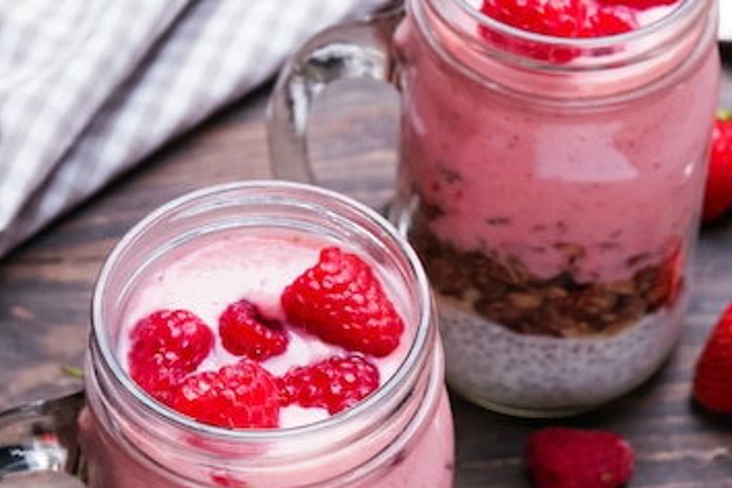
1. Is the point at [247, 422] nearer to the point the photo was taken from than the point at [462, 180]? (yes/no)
yes
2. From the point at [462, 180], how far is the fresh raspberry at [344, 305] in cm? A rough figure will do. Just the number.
9
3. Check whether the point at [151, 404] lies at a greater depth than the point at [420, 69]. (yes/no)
no
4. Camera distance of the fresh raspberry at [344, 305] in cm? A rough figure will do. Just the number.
64
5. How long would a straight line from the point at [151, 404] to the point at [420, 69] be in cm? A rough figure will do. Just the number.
14
